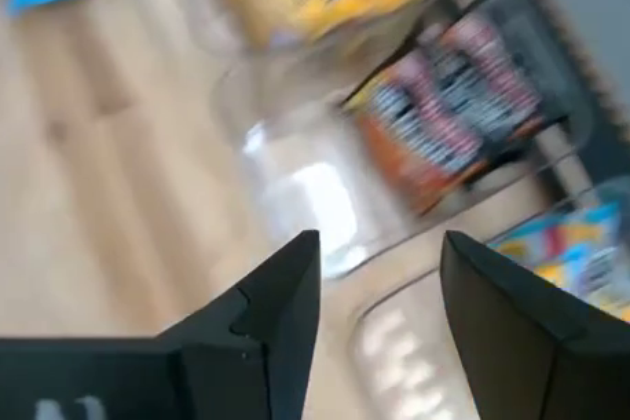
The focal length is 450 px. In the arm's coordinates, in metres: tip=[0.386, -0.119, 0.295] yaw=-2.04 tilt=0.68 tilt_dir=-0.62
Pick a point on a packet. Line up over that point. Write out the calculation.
Packet: at (425, 150)
Where the gripper would land: (313, 300)
Offset right in the picture ~ 0.083 m
Offset up in the picture ~ 0.113 m
Picture right, in the arm's axes = (cos(yaw), sin(yaw)) = (cos(-2.04), sin(-2.04)) = (-0.452, -0.892)
Picture up, in the arm's axes = (-sin(yaw), cos(yaw)) = (0.892, -0.452)
Move = offset right * picture right + offset up * picture up = 0.083 * (-0.452, -0.892) + 0.113 * (0.892, -0.452) = (0.063, -0.125) m
Target = tip + move = (0.386, -0.119) + (0.063, -0.125) = (0.449, -0.244) m
Length of the move = sqrt(0.063**2 + (-0.125)**2) = 0.140 m
Lined up before the move (within 0.02 m)? 0.140 >= 0.02, so no
